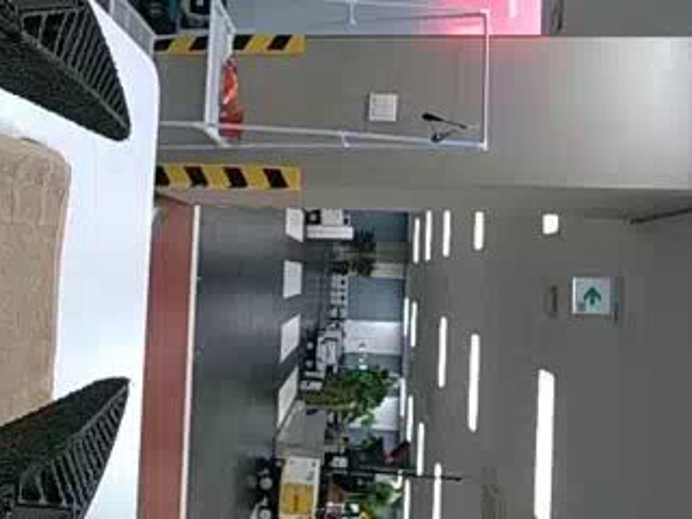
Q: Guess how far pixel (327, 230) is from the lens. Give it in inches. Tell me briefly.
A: Measured from the camera, pixel (327, 230) is 369.7 inches away.
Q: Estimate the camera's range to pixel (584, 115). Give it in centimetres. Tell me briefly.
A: The estimated depth of pixel (584, 115) from the camera is 208.1 centimetres.
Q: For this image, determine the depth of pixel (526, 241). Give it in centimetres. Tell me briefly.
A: Seen from the camera, pixel (526, 241) lies at a depth of 467.0 centimetres.
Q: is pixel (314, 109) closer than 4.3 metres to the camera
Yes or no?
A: yes
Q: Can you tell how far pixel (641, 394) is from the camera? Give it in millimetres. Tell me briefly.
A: The distance between the lens and pixel (641, 394) is 2732 millimetres.
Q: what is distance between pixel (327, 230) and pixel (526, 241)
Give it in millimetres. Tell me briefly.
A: The vector from pixel (327, 230) to pixel (526, 241) has a length of 5195 millimetres.
